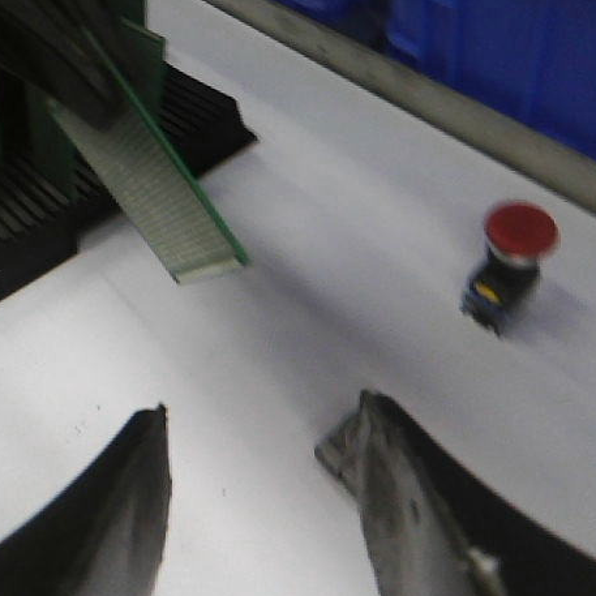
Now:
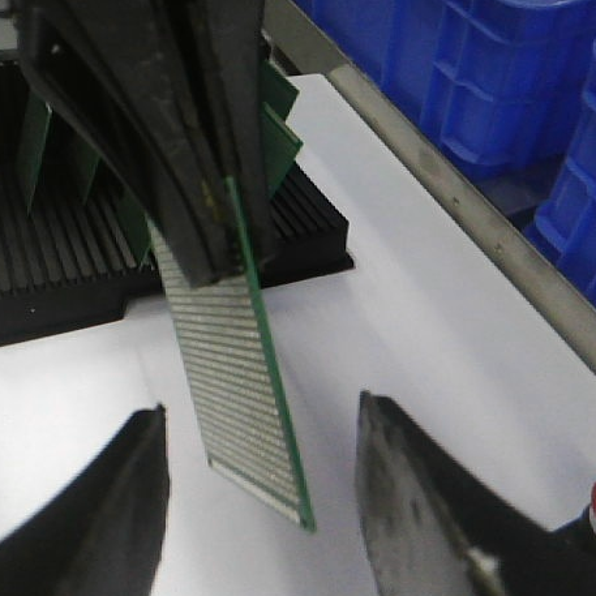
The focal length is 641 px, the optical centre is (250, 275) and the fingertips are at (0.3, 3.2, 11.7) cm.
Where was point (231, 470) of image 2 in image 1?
[191, 270]
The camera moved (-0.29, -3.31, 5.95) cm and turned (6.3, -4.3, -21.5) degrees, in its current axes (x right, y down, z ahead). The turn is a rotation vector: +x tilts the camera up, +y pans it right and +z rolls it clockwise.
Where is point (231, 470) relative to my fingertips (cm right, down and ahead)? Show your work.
In image 1: (191, 270)
Lens distortion: small
Corrected for the turn = (191, 270) rotated by (-6.3, 4.3, 21.5) degrees = (231, 327)
Shift in y = 327 - 470 = -143 px
Pixels from centre = 327 - 275 = 52 px
Depth = (focal length × move down - pixels from centre × move ahead) / shift = (641 × (-3.31) - 52 × 5.95) / (-143) = (-2121.71 - 309.4) / (-143) = -2431.11 / (-143) = 17.0 cm
Right of the camera = (x - centre x) × depth / focal length = (231 - 250) × 17.0 / 641 = -0.5 cm
Down from the camera = (y - centre y) × depth / focal length = (470 - 275) × 17.0 / 641 = 5.2 cm
Offset = (right, down, depth) - fingertips = (-0.5, 5.2, 17.0) - (0.3, 3.2, 11.7) = (-0.8, 2.0, 5.3) cm
Is that point where the fingertips would close? no
